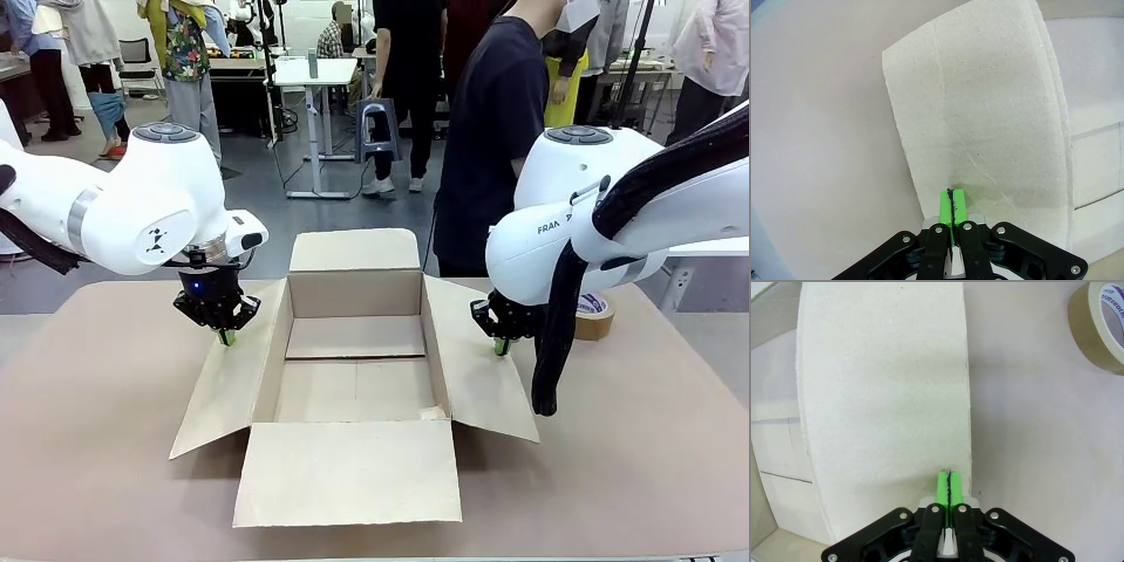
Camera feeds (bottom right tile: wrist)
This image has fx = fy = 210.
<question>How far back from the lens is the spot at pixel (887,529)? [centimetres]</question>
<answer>Around 8.7 centimetres.</answer>
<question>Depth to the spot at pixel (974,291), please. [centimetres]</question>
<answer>Around 18.8 centimetres.</answer>
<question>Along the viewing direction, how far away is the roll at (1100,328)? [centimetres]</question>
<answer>Around 13.7 centimetres.</answer>
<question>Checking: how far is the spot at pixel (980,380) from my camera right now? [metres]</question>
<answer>Around 0.207 metres.</answer>
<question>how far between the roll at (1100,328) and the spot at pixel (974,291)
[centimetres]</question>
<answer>Around 13.6 centimetres.</answer>
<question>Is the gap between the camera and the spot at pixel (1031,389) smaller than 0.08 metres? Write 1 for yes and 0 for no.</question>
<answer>0</answer>
